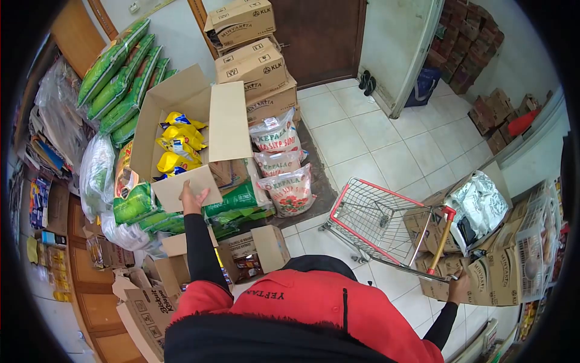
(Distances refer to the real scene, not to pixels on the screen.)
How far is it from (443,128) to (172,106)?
105.36 inches

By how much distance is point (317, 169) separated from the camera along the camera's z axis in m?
1.516

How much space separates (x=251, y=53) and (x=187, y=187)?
32.21 inches

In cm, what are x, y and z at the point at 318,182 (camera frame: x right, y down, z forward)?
(20.7, 3.7, 149.6)

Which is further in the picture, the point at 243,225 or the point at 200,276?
the point at 243,225

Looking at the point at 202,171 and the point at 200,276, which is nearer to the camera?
the point at 200,276

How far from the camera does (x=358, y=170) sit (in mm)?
1483

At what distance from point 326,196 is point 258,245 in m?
0.737

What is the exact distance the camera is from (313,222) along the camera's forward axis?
4.333ft

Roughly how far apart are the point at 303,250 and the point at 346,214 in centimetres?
50.3

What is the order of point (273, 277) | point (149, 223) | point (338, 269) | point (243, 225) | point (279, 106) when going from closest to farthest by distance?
point (273, 277), point (338, 269), point (149, 223), point (279, 106), point (243, 225)

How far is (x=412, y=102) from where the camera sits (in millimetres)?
1610

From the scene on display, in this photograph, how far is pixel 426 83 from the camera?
147.4 cm

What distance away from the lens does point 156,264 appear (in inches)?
26.57

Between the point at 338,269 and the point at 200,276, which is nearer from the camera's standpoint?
the point at 200,276

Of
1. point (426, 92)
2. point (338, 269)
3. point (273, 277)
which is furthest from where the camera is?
point (426, 92)

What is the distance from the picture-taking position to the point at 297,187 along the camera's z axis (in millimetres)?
1120

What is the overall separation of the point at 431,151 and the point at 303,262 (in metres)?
1.850

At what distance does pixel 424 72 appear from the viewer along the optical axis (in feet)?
4.667

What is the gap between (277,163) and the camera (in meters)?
1.174

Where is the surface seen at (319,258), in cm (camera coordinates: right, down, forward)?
(7.1, 21.2, 45.4)

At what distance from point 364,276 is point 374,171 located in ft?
2.802

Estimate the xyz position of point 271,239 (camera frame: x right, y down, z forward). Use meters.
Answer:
(-0.117, 0.339, 0.981)
